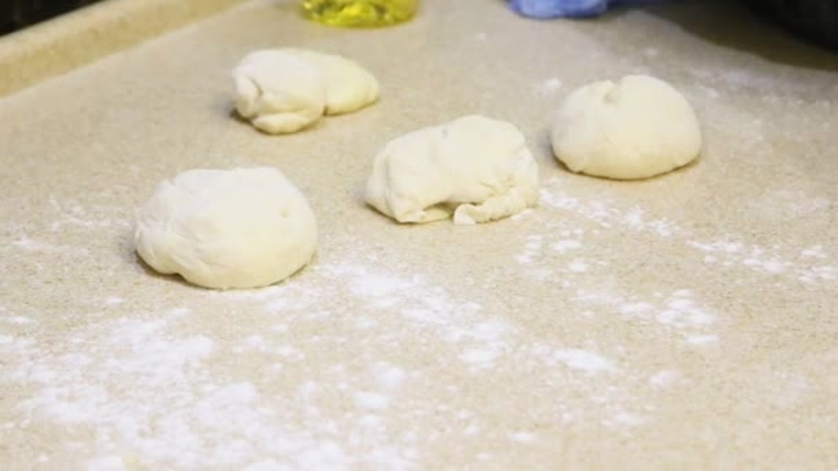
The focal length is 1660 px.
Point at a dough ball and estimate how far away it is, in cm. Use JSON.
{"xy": [228, 227], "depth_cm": 87.4}
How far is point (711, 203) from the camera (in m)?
0.980
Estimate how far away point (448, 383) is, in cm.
81.5
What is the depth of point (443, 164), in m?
0.943
